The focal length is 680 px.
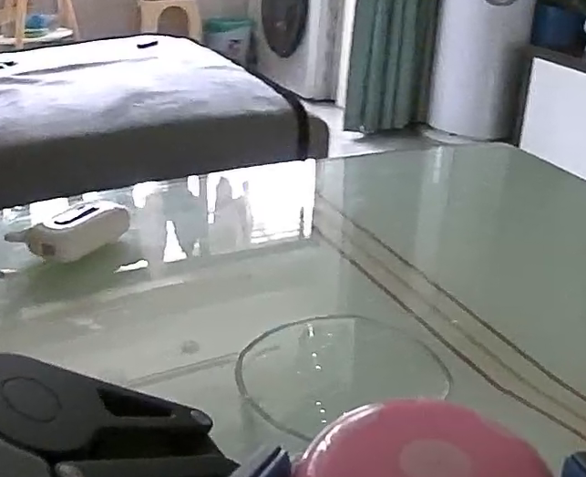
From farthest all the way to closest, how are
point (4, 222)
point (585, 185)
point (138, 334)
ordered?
point (585, 185) → point (4, 222) → point (138, 334)

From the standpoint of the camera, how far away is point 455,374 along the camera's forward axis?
0.499 m

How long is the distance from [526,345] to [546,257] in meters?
0.195

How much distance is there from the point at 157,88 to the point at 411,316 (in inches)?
44.97

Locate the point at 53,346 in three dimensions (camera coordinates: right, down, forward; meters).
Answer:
(-0.192, 0.079, 0.523)

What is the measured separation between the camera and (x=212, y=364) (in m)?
0.506

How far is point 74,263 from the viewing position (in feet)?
2.126

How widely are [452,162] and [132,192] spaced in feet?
1.499

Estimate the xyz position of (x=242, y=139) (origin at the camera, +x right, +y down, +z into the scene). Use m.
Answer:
(-0.107, -0.205, 1.428)

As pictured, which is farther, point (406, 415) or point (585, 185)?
point (585, 185)

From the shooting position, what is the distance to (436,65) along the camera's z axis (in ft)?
10.218

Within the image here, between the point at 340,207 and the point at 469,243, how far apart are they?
156 mm

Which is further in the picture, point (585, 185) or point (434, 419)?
point (585, 185)

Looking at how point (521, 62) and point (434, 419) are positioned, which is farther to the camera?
point (521, 62)

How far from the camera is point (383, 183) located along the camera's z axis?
0.877 metres

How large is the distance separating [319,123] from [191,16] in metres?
2.509

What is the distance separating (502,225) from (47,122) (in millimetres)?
942

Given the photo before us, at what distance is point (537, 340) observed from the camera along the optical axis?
55.2 centimetres

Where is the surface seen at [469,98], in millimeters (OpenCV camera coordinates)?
(770, -636, 3000)

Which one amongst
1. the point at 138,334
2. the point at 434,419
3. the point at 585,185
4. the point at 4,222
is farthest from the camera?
the point at 585,185

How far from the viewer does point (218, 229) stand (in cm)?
72.6

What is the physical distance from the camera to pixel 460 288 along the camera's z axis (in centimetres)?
63.0

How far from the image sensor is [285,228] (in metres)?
0.736
